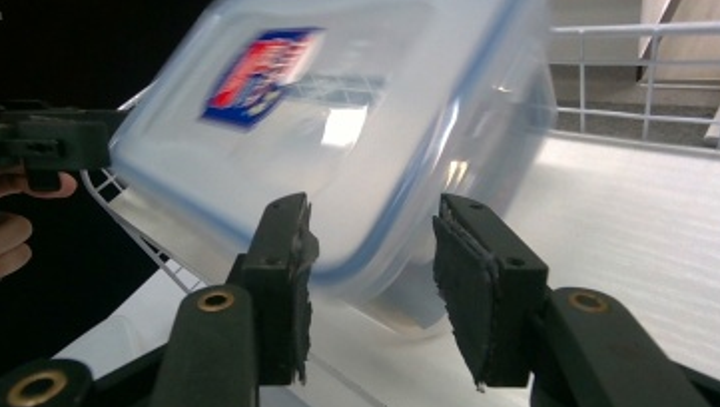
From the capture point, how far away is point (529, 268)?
7.5 centimetres

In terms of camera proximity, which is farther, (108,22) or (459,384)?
(108,22)

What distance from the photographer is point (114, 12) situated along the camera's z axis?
1.011 metres

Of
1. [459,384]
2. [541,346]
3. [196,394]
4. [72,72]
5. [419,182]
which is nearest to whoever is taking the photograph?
[196,394]

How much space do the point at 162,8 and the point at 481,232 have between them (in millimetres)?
1256

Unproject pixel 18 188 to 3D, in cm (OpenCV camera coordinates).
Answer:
(-20.0, -0.9, 24.1)

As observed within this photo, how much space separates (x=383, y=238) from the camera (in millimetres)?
113

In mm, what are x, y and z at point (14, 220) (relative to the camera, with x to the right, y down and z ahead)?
(-210, 10, 249)

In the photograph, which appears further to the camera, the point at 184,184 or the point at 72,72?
the point at 72,72

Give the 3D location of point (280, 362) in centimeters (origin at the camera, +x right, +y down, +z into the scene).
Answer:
(-1.5, 3.0, 8.0)

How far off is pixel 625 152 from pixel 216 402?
0.671 ft

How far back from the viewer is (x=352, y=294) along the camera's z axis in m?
0.112

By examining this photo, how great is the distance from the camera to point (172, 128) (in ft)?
0.692

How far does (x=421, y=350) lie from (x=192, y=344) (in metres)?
0.109

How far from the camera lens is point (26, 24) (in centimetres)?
88.1

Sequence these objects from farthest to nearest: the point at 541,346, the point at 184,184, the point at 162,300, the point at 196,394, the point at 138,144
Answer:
1. the point at 162,300
2. the point at 138,144
3. the point at 184,184
4. the point at 541,346
5. the point at 196,394

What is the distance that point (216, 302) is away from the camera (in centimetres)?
7.0

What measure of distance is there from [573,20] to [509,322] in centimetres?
166.3

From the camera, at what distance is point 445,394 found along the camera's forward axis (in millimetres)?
143

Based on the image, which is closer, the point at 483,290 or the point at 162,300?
the point at 483,290

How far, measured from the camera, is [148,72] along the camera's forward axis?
1.115 m

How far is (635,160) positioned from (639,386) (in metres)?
0.166

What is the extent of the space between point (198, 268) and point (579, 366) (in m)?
0.224
